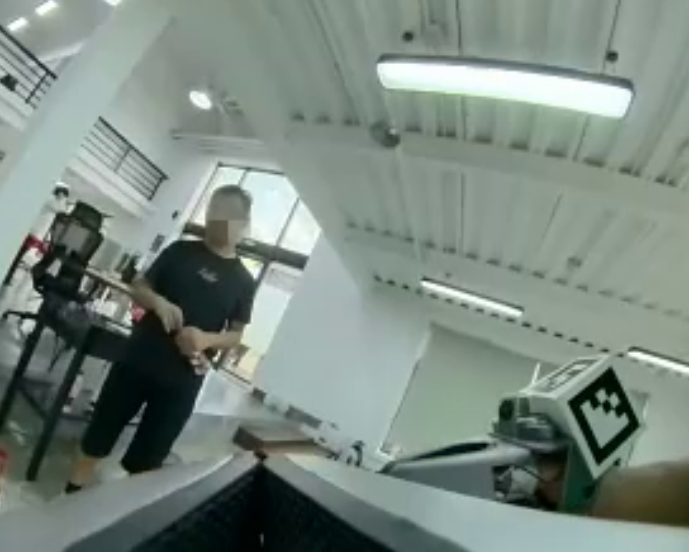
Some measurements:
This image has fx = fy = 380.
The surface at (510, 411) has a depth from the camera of 30 centimeters.
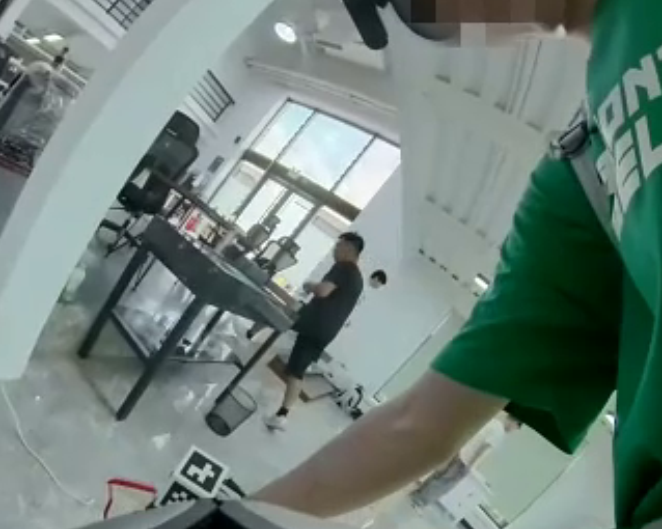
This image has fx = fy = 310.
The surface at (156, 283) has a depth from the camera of 209 centimeters.
